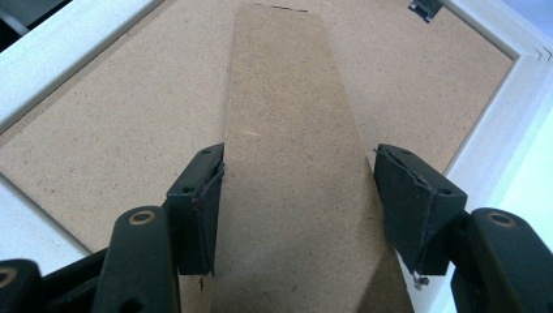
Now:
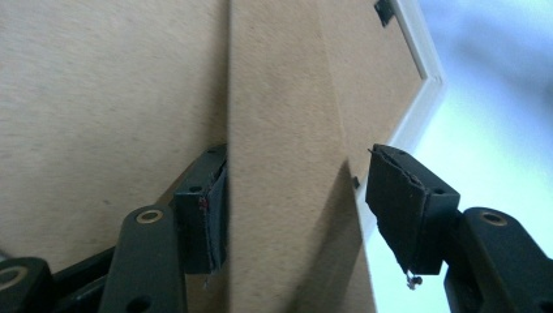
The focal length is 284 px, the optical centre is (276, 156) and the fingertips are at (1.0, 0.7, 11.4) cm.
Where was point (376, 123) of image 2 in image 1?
[440, 124]
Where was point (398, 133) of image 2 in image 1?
[478, 130]
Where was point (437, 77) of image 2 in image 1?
[541, 50]
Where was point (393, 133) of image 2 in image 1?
[471, 131]
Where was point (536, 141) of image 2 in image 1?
out of view
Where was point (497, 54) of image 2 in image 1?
out of view
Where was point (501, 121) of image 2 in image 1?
out of view
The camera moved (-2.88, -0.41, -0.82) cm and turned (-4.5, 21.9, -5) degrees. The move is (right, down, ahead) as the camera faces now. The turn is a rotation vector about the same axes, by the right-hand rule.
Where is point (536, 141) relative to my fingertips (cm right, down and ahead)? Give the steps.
Match in image 1: out of view, so can't triangulate
Estimated depth ≈ 22.0 cm
Right of the camera ≈ 20.4 cm
Down from the camera ≈ -1.2 cm
From the fingertips = (right, down, depth) − fingertips = (20.4, -1.2, 22.0) − (1.0, 0.7, 11.4) = (19.4, -1.9, 10.6) cm
Is that point where the fingertips would close? no
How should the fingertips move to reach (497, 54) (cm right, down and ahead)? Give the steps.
Match in image 1: out of view, so can't triangulate
Estimated depth ≈ 25.8 cm
Right of the camera ≈ 20.3 cm
Down from the camera ≈ -9.5 cm
From the fingertips = (right, down, depth) − fingertips = (20.3, -9.5, 25.8) − (1.0, 0.7, 11.4) = (19.3, -10.2, 14.4) cm
Is that point where the fingertips would close? no
